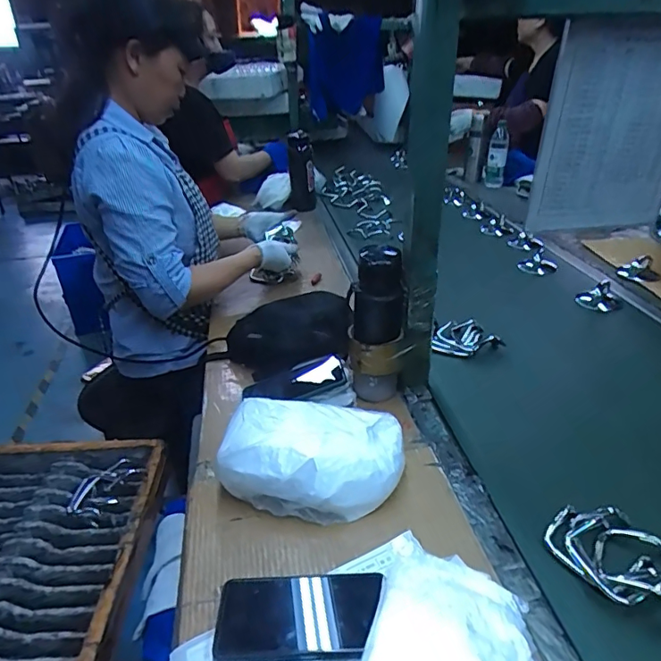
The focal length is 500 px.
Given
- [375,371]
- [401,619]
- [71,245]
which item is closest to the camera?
[401,619]

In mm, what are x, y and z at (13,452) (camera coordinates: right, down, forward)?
(-611, 235, 973)

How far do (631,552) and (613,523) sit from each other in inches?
1.30

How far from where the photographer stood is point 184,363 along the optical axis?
1080 mm

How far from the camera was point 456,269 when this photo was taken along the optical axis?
1.46m

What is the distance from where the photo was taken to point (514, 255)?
4.386 ft

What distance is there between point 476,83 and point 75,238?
77.70 inches

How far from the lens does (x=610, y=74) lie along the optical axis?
0.63m

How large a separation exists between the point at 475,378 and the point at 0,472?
892 millimetres

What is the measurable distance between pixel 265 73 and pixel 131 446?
1.53m

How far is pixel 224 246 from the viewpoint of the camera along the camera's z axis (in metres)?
1.35

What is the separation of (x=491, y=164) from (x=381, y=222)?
57.6 cm

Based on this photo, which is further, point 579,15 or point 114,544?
point 114,544

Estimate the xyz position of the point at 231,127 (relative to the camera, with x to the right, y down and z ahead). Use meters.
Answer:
(-0.415, -0.854, 2.119)

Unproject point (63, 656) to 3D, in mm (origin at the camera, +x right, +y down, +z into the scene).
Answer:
(-359, 438, 678)

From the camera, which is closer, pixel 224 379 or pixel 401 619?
pixel 401 619

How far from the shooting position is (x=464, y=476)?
0.64 metres

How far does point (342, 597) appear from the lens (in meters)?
0.49

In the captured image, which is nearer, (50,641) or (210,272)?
(50,641)

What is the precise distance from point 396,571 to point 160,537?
1.753 ft

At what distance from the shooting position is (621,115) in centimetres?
66.5

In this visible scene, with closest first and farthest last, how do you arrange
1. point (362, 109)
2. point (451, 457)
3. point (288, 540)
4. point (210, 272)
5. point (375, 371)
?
point (288, 540) → point (451, 457) → point (375, 371) → point (210, 272) → point (362, 109)

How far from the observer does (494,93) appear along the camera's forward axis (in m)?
2.22
